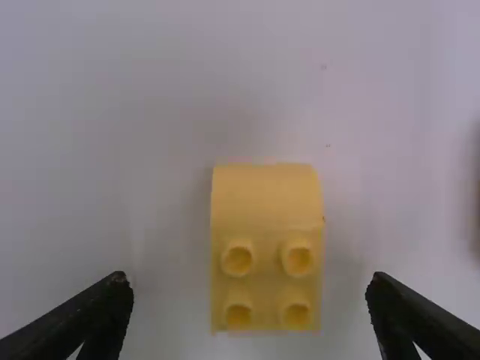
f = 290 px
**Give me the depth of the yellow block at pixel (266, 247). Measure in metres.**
Depth: 0.072m.

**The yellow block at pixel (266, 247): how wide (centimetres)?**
Roughly 2.9cm.

